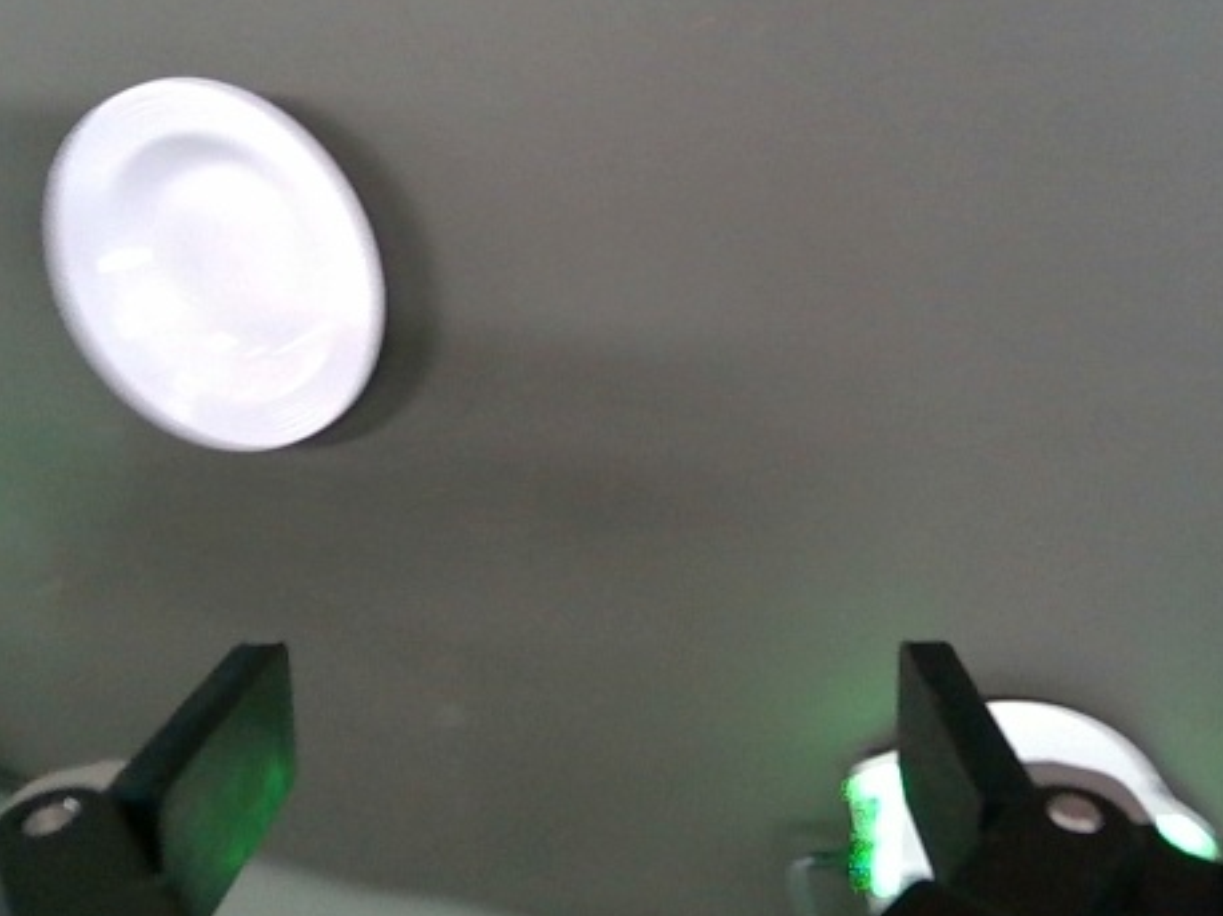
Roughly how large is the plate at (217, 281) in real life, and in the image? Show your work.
True span ~ 22.0 cm
Opposite edges: (105, 102), (322, 428)
Apparent span = sqrt((322 - 105)**2 + (428 - 102)**2) = 392 px
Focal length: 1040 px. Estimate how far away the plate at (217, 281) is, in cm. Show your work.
Distance = focal length * true span / apparent span = 1040 * 22.0 / 392 = 58.4 cm
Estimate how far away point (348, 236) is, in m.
0.560
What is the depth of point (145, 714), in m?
0.778
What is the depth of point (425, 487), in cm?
63.2
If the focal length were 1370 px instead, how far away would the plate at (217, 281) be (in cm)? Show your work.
Distance = focal length * true span / apparent span = 1370 * 22.0 / 392 = 76.9 cm
